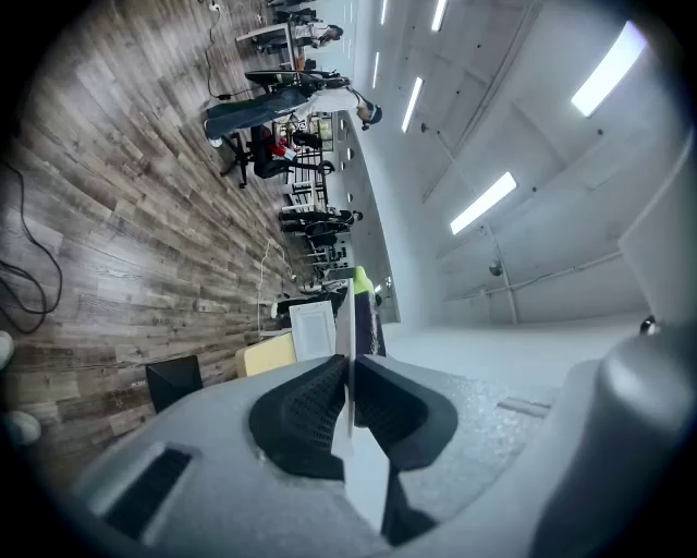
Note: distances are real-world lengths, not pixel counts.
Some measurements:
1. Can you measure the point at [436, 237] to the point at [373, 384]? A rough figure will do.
Close to 406cm.
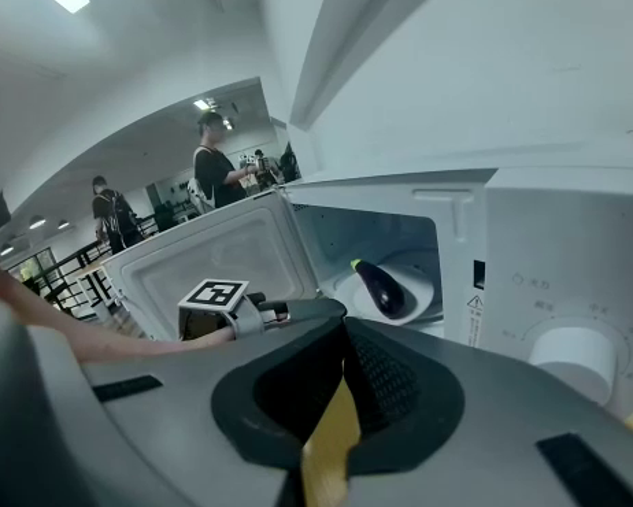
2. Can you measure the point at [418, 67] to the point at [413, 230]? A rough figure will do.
Close to 46cm.
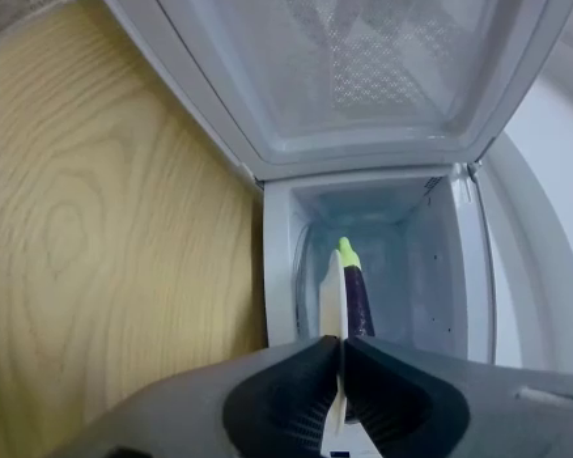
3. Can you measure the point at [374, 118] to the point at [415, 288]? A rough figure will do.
Close to 34cm.
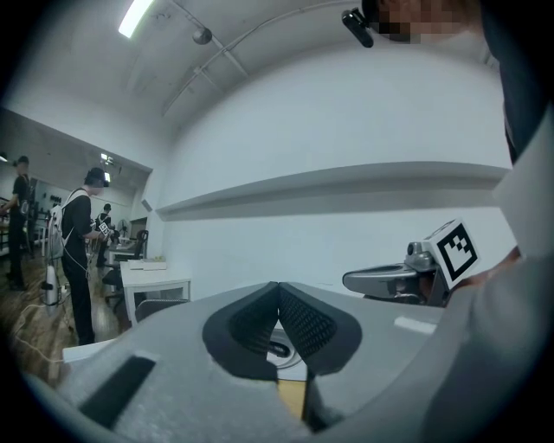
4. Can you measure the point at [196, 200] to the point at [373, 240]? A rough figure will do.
Close to 135cm.
